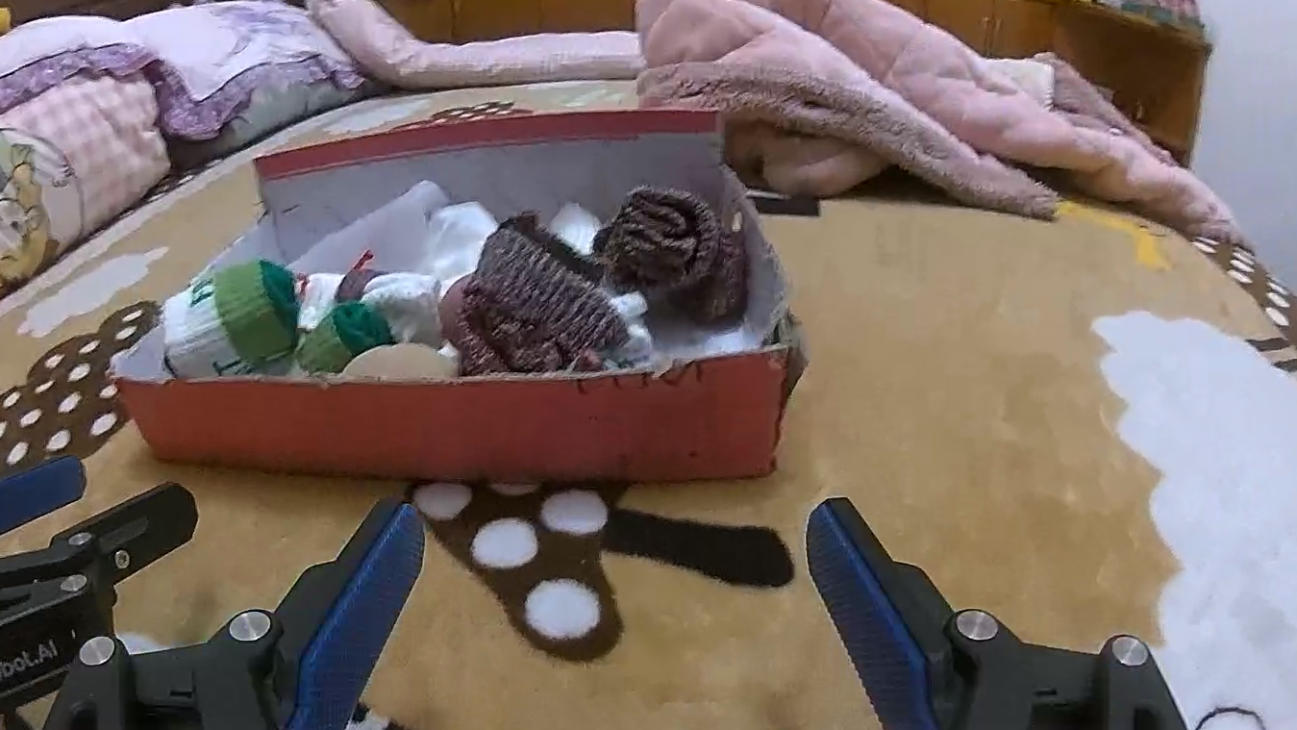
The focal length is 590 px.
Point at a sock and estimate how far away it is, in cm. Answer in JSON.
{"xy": [235, 319], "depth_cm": 18.7}
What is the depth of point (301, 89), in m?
0.92
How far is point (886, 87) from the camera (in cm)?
47.8
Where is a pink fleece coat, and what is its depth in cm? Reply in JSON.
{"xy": [700, 15], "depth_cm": 44.9}
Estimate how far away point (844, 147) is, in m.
0.40
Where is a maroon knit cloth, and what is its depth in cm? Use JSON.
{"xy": [662, 245], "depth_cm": 23.9}
